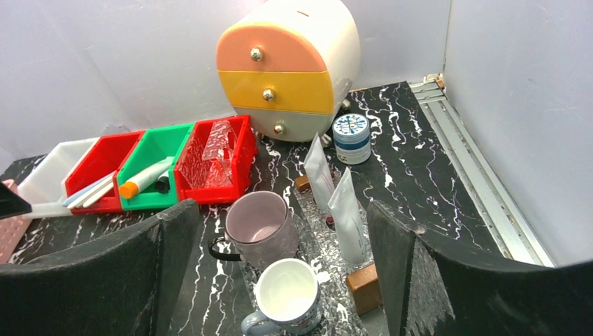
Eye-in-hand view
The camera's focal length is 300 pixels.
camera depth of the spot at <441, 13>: 62 cm
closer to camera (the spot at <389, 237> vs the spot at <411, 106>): The spot at <389, 237>
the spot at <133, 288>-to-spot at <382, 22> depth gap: 54 cm
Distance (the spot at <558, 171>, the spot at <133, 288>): 46 cm
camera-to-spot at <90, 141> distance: 70 cm
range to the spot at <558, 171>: 37 cm
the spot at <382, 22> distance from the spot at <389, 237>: 63 cm
